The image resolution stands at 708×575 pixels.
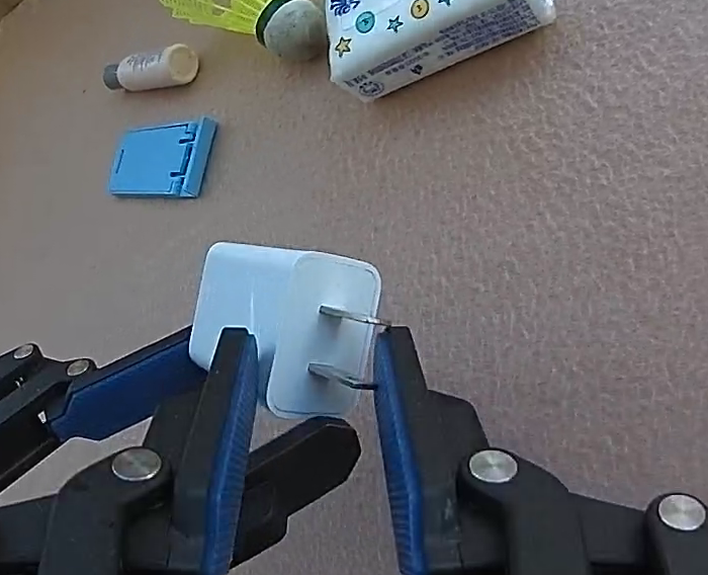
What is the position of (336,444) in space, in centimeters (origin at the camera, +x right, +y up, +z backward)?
(-0.3, -3.3, -12.7)

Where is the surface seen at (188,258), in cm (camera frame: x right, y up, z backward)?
(-7.2, 1.2, -26.6)

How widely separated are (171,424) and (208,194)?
186 mm

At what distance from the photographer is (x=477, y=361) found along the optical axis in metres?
0.180

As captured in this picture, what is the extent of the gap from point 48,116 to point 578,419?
39.7 cm

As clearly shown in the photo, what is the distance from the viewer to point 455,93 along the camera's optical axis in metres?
0.200

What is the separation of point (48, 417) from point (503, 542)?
0.123m

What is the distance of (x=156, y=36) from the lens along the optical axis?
12.89 inches

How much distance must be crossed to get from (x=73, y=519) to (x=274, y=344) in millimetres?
66

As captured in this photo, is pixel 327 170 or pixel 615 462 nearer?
pixel 615 462

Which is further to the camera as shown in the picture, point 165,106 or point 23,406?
point 165,106

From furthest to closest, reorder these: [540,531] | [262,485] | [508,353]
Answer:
[508,353]
[262,485]
[540,531]

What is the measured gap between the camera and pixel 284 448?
0.121 meters

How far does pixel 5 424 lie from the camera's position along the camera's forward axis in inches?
5.58

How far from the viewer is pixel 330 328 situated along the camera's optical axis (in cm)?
13.6

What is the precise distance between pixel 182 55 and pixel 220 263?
7.03 inches

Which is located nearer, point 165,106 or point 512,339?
point 512,339

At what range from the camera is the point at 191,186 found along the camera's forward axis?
267mm

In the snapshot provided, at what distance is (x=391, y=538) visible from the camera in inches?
7.24

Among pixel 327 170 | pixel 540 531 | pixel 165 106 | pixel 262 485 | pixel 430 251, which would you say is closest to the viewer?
pixel 540 531

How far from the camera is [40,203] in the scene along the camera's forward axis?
371 mm

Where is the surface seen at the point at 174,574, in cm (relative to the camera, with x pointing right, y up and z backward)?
(-2.1, -3.6, -6.8)

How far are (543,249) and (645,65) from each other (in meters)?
0.063
